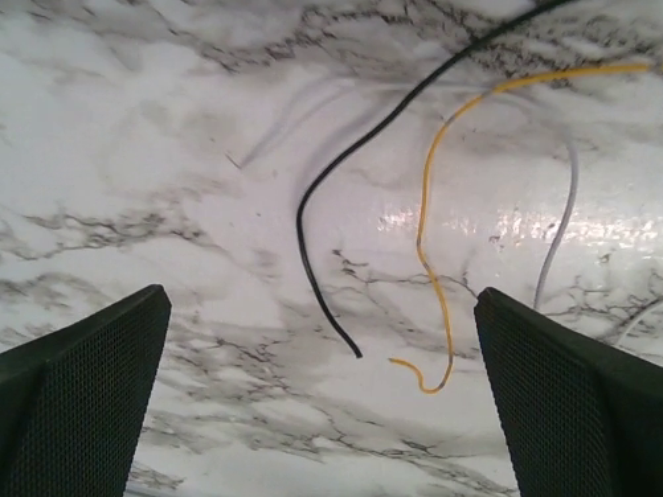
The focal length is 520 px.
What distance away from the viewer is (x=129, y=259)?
0.255 m

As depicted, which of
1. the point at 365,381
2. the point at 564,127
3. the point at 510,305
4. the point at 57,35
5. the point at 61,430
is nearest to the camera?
the point at 61,430

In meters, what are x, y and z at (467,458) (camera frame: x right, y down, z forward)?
(0.069, 0.107, 0.267)

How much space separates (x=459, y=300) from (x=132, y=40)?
162 millimetres

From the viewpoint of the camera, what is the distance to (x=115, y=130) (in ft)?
0.697

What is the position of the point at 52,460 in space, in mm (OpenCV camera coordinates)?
(-47, 36, 88)

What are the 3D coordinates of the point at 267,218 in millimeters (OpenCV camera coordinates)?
(-27, -13, 217)

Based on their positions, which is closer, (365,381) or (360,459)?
(365,381)

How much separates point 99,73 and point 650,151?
0.653 feet

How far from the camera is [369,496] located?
31.1cm

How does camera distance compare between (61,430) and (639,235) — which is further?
(639,235)

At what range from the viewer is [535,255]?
0.193 m

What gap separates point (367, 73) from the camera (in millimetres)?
172

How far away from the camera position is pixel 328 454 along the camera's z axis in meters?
0.299

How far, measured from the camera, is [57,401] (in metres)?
0.089

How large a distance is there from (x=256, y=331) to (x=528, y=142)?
155mm

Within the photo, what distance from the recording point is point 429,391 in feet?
0.815

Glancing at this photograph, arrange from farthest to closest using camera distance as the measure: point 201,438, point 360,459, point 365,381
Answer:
1. point 201,438
2. point 360,459
3. point 365,381

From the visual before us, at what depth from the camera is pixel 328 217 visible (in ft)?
0.684

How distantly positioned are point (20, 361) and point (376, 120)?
0.432 ft

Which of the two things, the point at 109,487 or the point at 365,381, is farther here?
the point at 365,381

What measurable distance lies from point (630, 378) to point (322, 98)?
133mm

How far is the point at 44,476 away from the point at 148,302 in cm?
5.3
